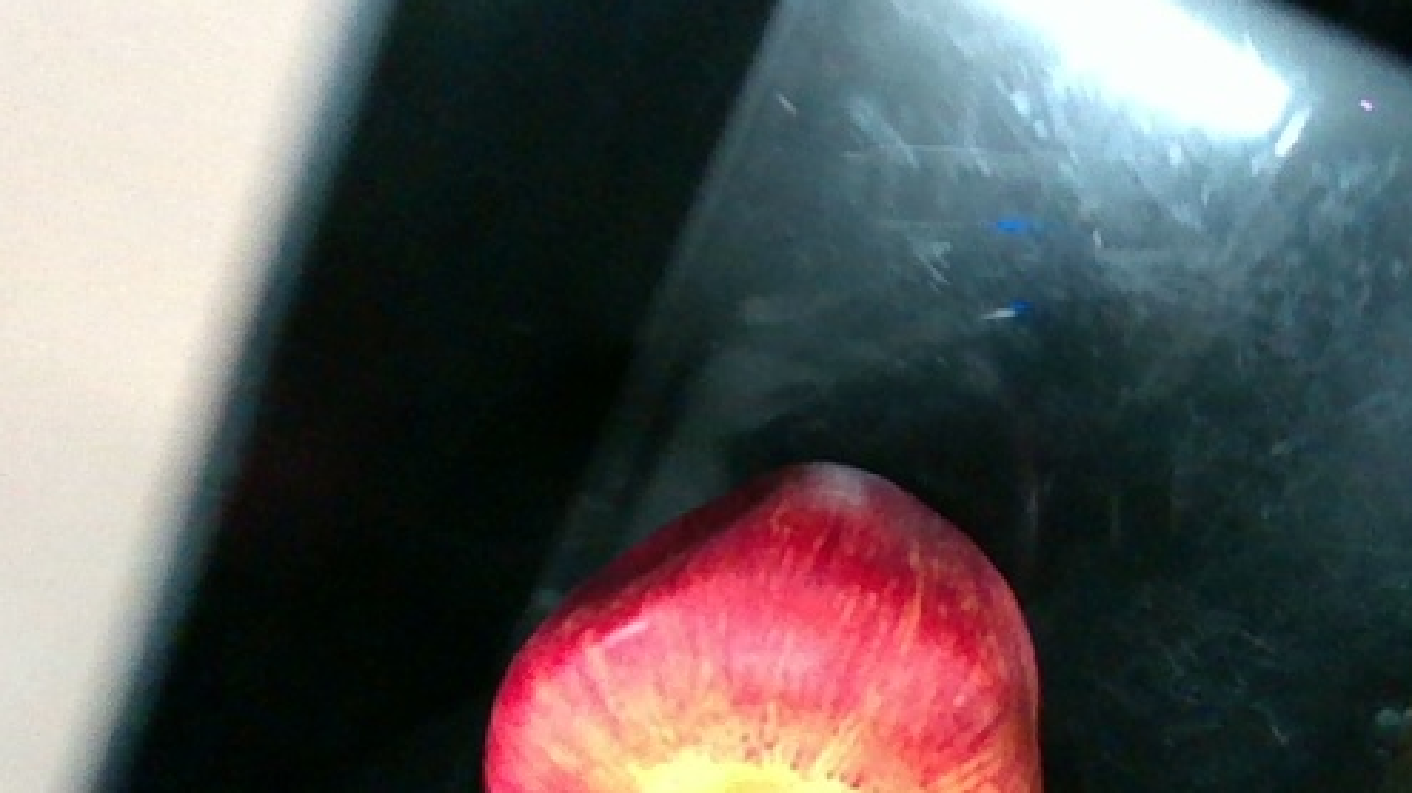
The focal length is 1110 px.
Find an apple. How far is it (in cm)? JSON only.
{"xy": [763, 765], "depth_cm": 11.8}
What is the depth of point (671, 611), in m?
0.120
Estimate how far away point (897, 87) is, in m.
0.186
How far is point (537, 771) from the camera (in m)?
0.121
